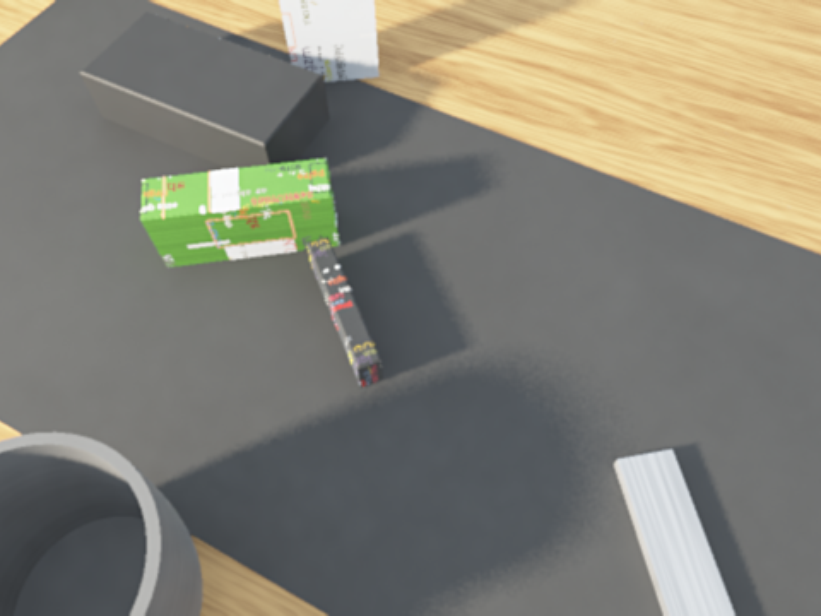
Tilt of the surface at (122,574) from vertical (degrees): 90
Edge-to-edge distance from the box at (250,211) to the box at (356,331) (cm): 0.7
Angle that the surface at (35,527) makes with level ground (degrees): 81
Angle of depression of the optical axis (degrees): 60
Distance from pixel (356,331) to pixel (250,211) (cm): 6.4
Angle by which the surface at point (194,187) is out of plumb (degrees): 90
